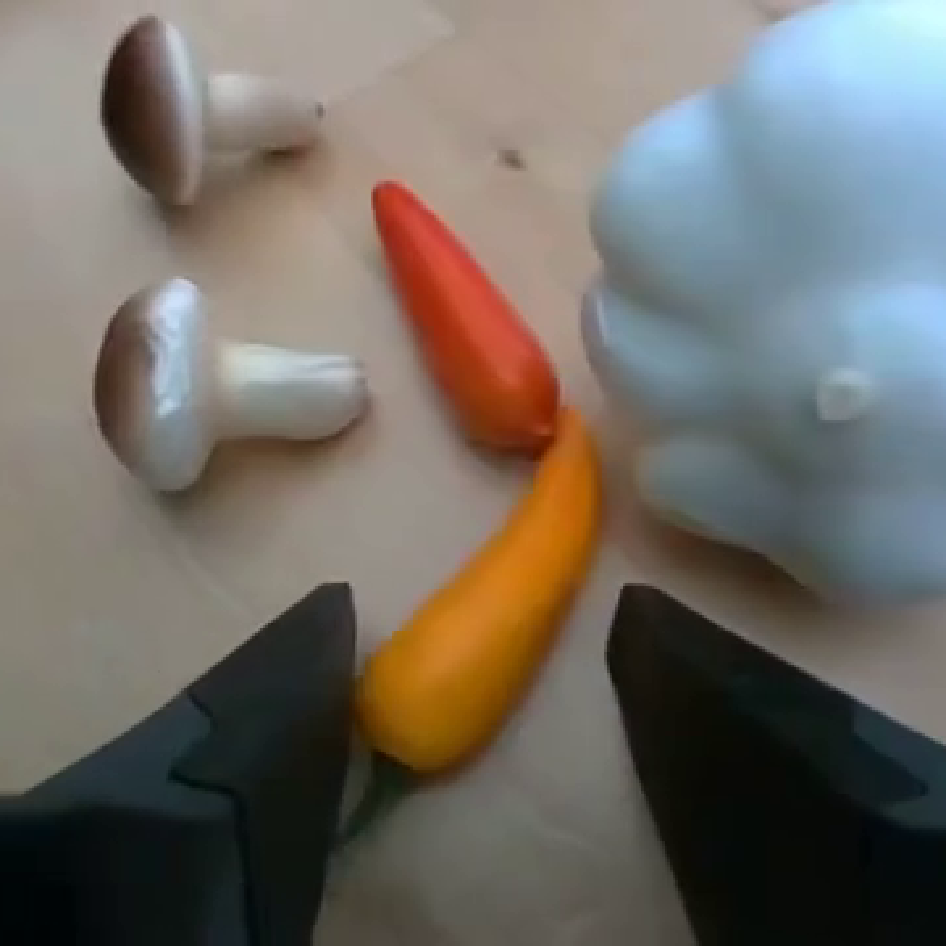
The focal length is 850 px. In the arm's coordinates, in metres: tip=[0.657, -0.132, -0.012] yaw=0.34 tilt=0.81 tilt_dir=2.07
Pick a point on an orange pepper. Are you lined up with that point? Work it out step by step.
Orange pepper: pixel (487, 610)
Where the gripper would land if lowered vertically: (497, 622)
Gap right in the image ≈ 0.000 m
Gap up in the image ≈ -0.005 m
Image right, in the arm's axes = (cos(yaw), sin(yaw)) = (cos(0.34), sin(0.34)) = (0.943, 0.333)
Image up, in the arm's axes = (-sin(yaw), cos(yaw)) = (-0.333, 0.943)
Move = gap right · image right + gap up · image up = 0.000 · (0.943, 0.333) + (-0.005) · (-0.333, 0.943) = (0.002, -0.005) m
Target = tip + move = (0.657, -0.132) + (0.002, -0.005) = (0.659, -0.137) m
Length of the move = √(0.002² + (-0.005)²) = 0.005 m
Lined up (within 0.02 m)? 0.005 < 0.02, so yes
